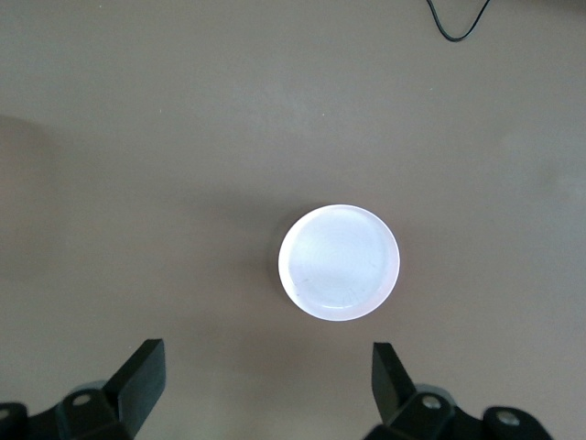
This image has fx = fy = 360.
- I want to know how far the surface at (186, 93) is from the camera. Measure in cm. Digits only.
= 52.1
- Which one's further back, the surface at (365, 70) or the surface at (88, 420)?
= surface at (365, 70)
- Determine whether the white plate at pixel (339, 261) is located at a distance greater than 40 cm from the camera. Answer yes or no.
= Yes
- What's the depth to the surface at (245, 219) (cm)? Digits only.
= 55.2
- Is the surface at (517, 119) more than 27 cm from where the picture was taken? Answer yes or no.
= Yes
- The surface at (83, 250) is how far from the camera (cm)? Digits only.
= 56.4
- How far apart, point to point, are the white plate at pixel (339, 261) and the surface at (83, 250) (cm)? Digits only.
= 40.9
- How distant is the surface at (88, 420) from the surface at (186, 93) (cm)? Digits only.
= 50.2
